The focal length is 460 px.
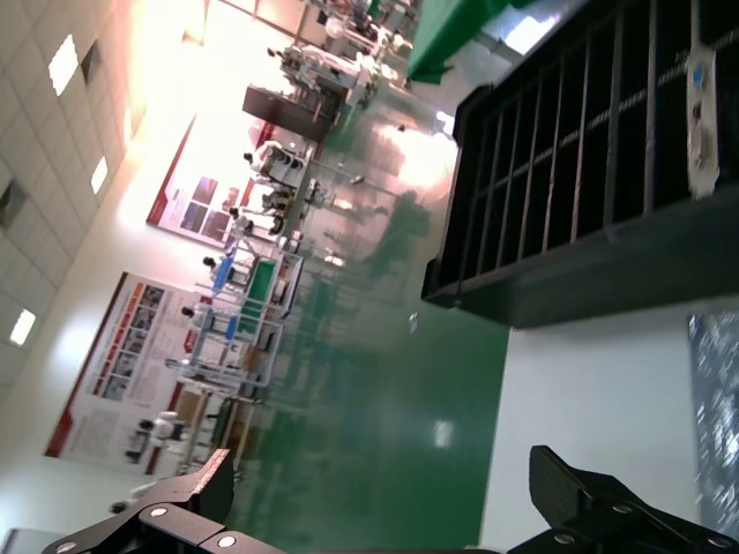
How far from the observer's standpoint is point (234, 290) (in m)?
6.42

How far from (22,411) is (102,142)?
12.740 feet

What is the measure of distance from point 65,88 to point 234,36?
114.18 inches

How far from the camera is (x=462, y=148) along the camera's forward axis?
0.67 meters

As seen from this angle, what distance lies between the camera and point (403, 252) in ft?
11.74

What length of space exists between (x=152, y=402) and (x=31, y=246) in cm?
268.7

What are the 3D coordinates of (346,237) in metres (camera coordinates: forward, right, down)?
(5.262, -0.226, -0.435)

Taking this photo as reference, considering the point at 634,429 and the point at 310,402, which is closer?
the point at 634,429

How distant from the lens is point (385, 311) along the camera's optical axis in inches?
140.32

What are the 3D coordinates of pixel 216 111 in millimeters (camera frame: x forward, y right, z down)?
(7710, -2565, -2795)

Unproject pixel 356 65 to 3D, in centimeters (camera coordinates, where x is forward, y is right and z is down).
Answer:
(578.1, -13.2, -268.5)

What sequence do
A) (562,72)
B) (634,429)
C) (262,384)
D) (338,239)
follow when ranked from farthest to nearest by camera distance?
1. (262,384)
2. (338,239)
3. (562,72)
4. (634,429)

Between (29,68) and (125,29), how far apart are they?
6.311ft

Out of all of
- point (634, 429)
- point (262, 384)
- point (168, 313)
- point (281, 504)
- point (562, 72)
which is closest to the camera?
point (634, 429)

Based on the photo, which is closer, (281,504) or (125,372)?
(281,504)

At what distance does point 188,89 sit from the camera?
7.58 m

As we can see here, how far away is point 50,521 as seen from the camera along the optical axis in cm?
597.6

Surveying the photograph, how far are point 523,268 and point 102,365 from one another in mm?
7428

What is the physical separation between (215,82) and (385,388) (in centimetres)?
671.2

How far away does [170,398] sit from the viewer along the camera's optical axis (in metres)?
6.74

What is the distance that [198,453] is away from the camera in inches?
233.48

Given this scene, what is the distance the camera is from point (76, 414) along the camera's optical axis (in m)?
6.33

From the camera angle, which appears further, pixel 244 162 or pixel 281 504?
pixel 244 162
